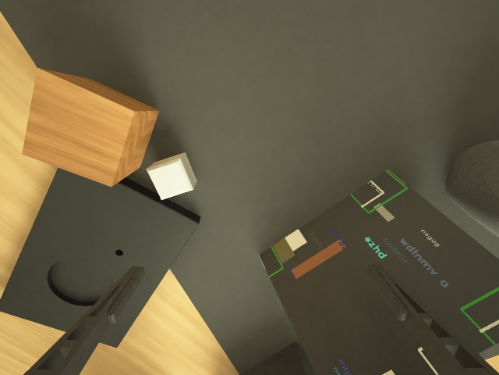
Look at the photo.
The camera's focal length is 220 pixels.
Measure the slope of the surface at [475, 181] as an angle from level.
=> 77°.
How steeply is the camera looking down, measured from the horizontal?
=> 70°.
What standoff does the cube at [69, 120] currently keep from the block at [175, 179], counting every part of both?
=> 0.3 in.
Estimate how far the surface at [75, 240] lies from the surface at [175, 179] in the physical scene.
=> 2.8 in.
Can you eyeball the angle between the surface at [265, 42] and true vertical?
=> 90°.
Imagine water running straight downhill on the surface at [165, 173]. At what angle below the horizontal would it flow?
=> 0°.
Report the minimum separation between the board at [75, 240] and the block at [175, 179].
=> 0.2 in.
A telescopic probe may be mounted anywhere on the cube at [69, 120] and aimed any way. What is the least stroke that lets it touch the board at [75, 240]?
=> 0.2 in.
